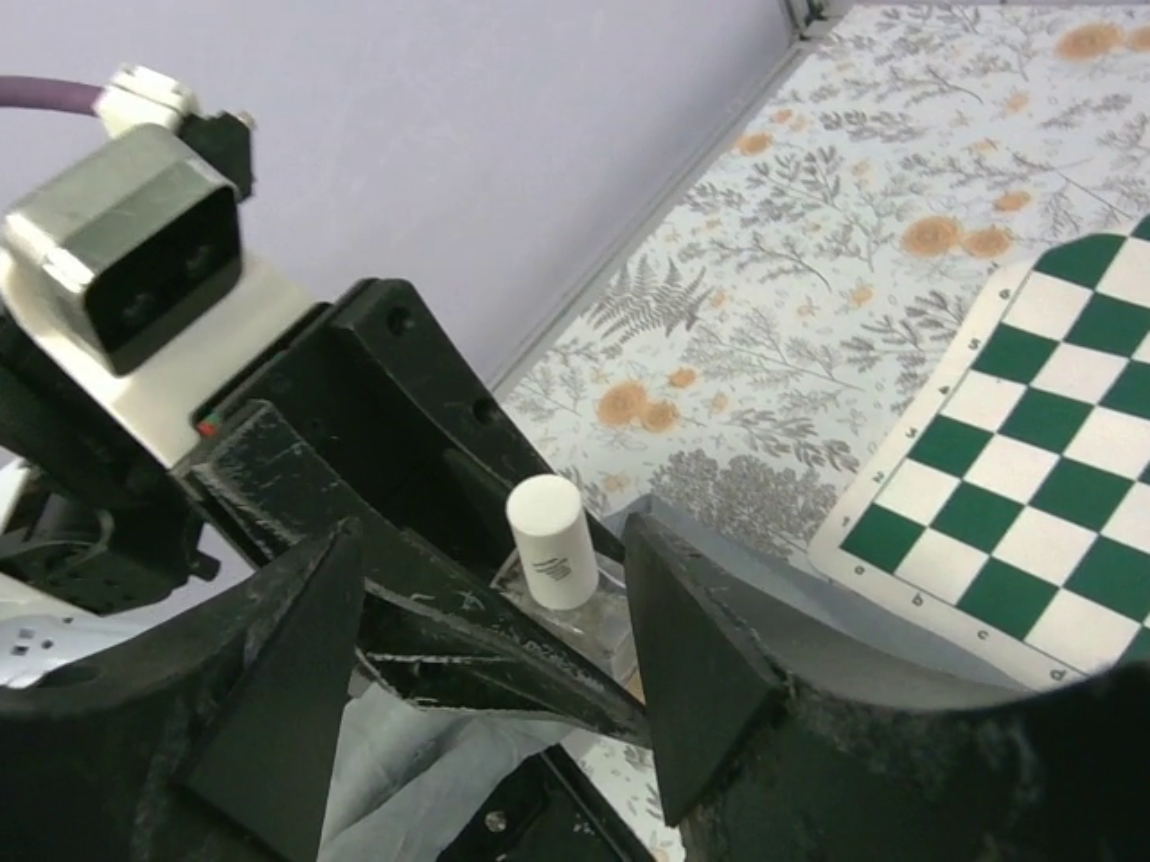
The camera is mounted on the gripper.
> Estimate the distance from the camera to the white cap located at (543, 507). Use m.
0.158
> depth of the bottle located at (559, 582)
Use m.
0.168
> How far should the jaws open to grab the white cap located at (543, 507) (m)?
0.014
